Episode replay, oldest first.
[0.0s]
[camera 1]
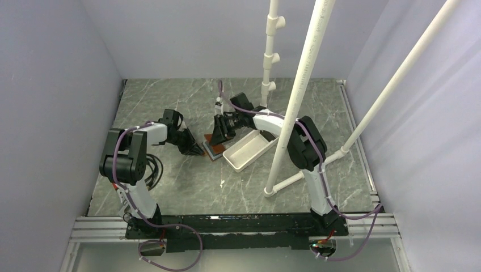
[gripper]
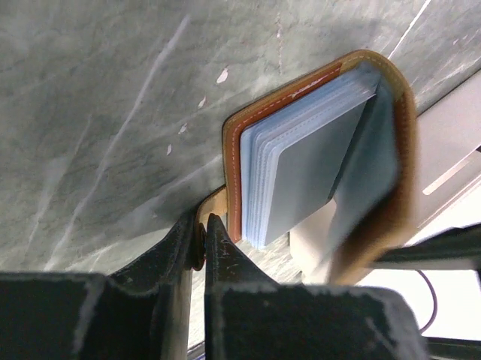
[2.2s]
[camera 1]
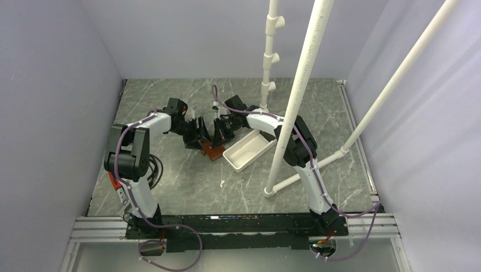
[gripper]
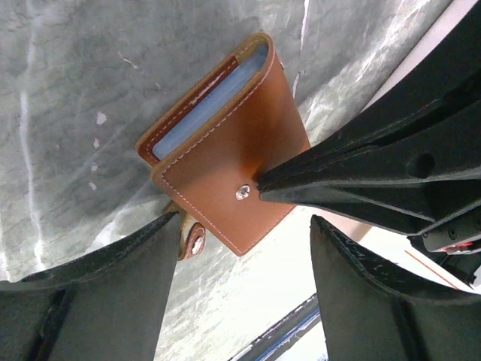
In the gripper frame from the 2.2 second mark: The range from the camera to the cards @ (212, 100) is 14 centimetres.
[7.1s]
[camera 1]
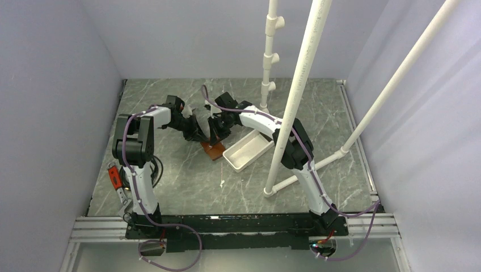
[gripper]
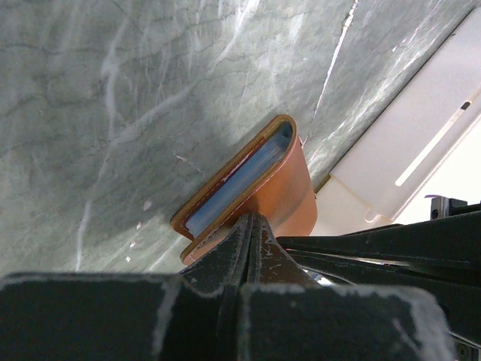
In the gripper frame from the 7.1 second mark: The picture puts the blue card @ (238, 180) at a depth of 15 centimetres.
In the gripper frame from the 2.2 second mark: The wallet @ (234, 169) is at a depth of 15 centimetres.
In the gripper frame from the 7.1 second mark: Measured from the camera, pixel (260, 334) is 3 centimetres away.
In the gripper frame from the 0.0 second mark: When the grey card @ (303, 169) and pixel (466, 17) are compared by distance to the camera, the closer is the grey card @ (303, 169).
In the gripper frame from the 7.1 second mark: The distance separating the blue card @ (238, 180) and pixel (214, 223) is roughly 2 centimetres.
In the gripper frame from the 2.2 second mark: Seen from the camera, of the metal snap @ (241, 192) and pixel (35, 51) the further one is the metal snap @ (241, 192).
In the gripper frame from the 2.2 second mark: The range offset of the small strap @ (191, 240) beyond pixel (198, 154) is 3 centimetres.
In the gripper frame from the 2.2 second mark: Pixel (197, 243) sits 17 centimetres from the camera.
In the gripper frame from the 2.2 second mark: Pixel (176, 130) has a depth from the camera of 14 centimetres.
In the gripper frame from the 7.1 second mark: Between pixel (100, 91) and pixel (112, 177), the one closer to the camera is pixel (100, 91).
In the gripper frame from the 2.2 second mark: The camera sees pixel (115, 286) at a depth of 8 centimetres.
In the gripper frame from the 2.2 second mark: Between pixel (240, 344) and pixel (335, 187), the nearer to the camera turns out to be pixel (335, 187).
